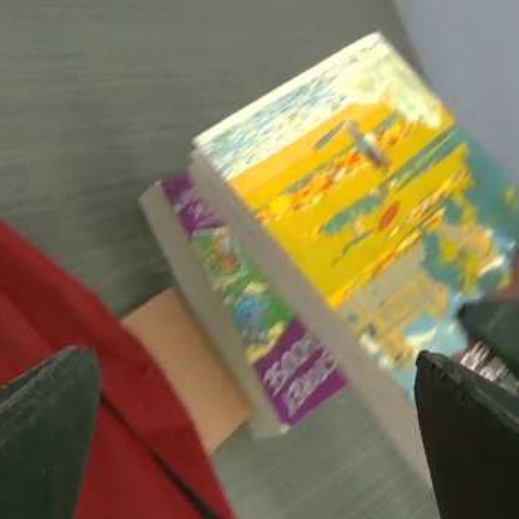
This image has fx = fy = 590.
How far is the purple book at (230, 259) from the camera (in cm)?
43.3
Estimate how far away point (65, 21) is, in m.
0.440
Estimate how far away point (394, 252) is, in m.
0.275
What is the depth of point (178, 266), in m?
0.421
